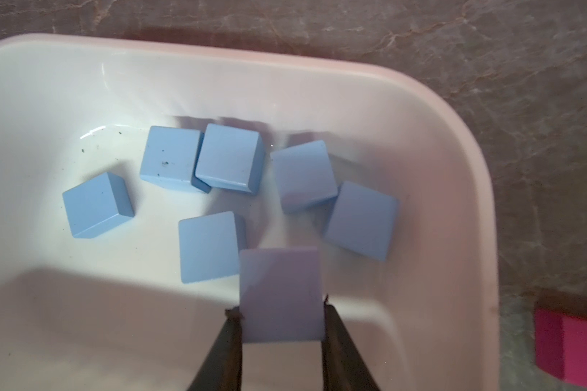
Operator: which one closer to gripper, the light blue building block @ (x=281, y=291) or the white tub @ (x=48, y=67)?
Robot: Pretty sure it's the light blue building block.
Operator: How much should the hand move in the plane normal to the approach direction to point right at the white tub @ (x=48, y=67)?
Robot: You'd move 11.8 cm to the left and 8.3 cm up.
